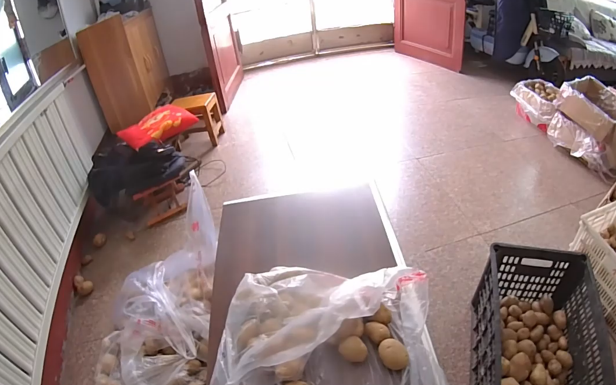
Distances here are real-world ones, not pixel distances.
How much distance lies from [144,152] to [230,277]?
2.717ft

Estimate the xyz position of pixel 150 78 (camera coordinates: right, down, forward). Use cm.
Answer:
(-93.6, -69.5, 191.6)

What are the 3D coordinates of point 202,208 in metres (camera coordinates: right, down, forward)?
(-0.311, 0.042, 1.026)

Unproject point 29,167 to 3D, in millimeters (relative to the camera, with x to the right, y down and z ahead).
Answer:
(-1020, -127, 1019)

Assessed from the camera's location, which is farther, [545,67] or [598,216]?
[545,67]

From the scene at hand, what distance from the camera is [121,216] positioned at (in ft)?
5.171

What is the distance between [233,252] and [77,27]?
1.571m

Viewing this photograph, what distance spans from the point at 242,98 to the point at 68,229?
1.596 meters

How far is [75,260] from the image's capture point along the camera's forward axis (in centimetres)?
128.8

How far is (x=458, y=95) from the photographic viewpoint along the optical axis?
2.166 m

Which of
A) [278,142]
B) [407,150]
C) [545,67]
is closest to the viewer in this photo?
[407,150]

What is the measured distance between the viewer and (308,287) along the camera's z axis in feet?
2.681

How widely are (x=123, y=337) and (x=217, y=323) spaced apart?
1.329ft

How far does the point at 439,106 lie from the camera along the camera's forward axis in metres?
2.094

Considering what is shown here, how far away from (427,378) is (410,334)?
0.104m

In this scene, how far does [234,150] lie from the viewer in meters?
1.909

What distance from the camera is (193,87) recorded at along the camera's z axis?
256.2cm

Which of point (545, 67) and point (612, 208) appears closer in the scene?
point (612, 208)

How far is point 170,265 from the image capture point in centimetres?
105.1

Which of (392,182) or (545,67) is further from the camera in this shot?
(545,67)

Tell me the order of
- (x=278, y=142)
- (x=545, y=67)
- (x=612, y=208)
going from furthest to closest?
(x=545, y=67)
(x=278, y=142)
(x=612, y=208)

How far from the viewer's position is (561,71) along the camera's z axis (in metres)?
2.093

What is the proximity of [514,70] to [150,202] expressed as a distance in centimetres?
263.6
